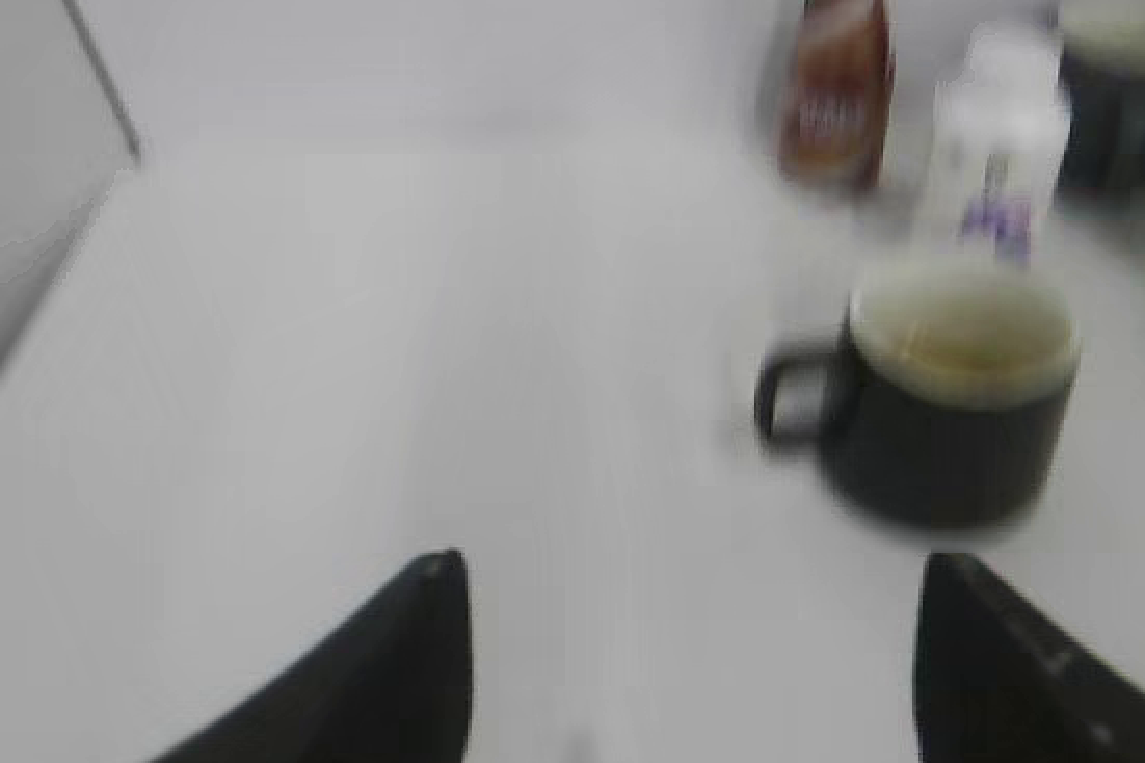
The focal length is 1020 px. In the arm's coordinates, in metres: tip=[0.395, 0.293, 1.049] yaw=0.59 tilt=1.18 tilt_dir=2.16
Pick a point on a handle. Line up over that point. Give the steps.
Handle: pixel (805, 356)
Spot straight below the gripper: below the picture
Offset right in the picture ≈ 0.046 m
Offset up in the picture ≈ 0.204 m
Picture right, in the arm's axes = (cos(yaw), sin(yaw)) = (cos(0.59), sin(0.59)) = (0.831, 0.556)
Picture up, in the arm's axes = (-sin(yaw), cos(yaw)) = (-0.556, 0.831)
Move = offset right × picture right + offset up × picture up = 0.046 × (0.831, 0.556) + 0.204 × (-0.556, 0.831) = (-0.075, 0.195) m
New position = tip + move = (0.395, 0.293) + (-0.075, 0.195) = (0.320, 0.488) m
Distance to move = √((-0.075)² + 0.195²) = 0.209 m
Lined up to begin with (within 0.02 m)? 0.209 ≥ 0.02, so no
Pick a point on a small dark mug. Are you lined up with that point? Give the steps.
Small dark mug: pixel (981, 339)
Spot straight below the gripper: below the picture
Offset right in the picture ≈ 0.117 m
Offset up in the picture ≈ 0.227 m
Picture right, in the arm's axes = (cos(yaw), sin(yaw)) = (cos(0.59), sin(0.59)) = (0.831, 0.556)
Picture up, in the arm's axes = (-sin(yaw), cos(yaw)) = (-0.556, 0.831)
Move = offset right × picture right + offset up × picture up = 0.117 × (0.831, 0.556) + 0.227 × (-0.556, 0.831) = (-0.029, 0.254) m
New position = tip + move = (0.395, 0.293) + (-0.029, 0.254) = (0.366, 0.547) m
Distance to move = √((-0.029)² + 0.254²) = 0.256 m
Lined up (within 0.02 m)? 0.256 ≥ 0.02, so no
